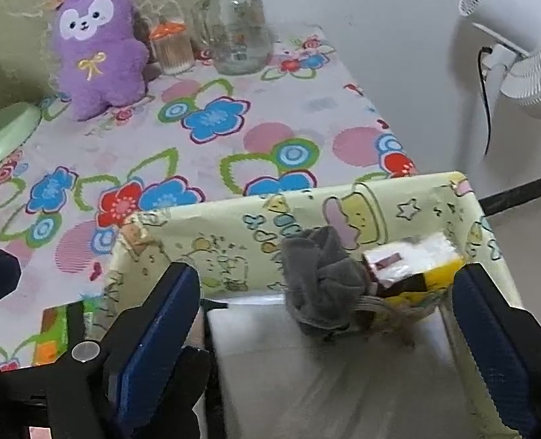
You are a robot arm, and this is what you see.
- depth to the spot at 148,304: 10.1 centimeters
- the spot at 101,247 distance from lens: 35.5 centimeters
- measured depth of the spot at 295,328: 22.2 centimeters
